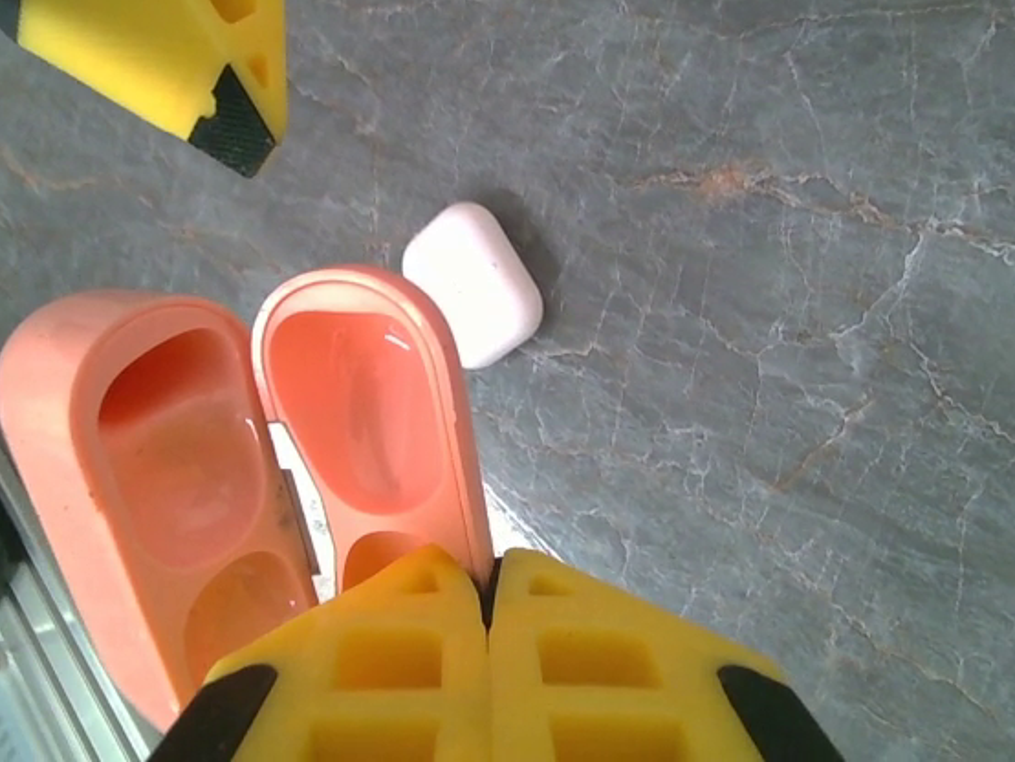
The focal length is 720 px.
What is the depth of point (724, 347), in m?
0.238
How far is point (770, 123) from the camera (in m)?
0.233
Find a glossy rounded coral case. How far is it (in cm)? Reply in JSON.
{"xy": [134, 403], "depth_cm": 7.7}
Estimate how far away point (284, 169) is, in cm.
33.9
